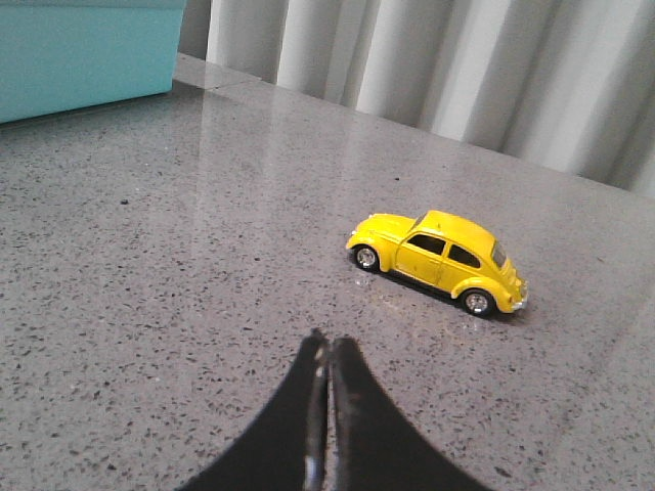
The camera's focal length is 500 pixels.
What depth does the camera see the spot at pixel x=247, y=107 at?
56.9 cm.
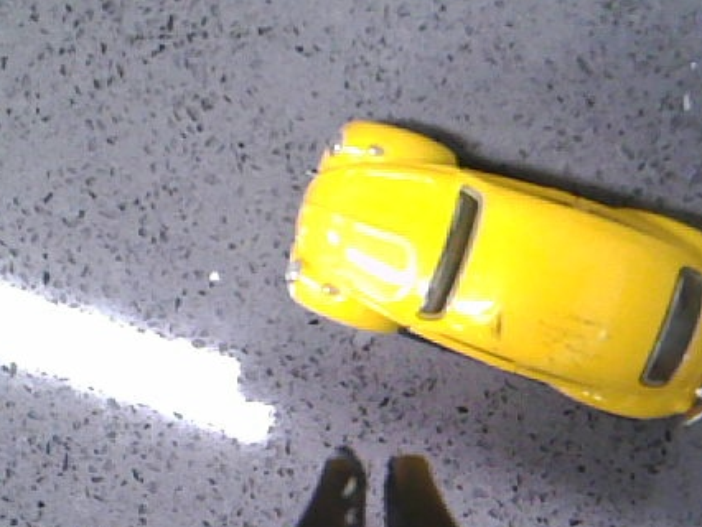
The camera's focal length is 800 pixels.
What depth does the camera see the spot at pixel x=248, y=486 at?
21.2 cm.
